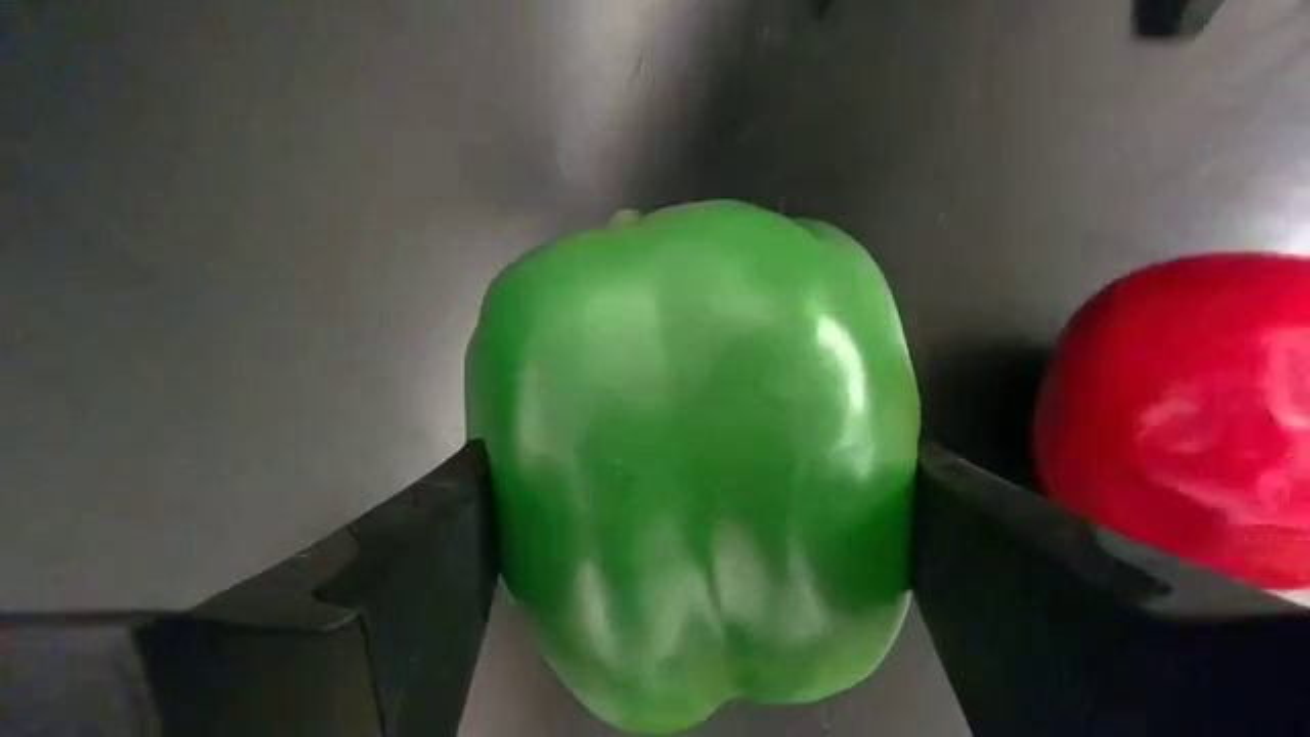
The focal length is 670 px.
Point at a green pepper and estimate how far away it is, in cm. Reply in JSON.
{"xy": [696, 461], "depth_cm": 8.4}
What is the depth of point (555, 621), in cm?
8.7
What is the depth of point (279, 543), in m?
0.145
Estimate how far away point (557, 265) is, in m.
0.089
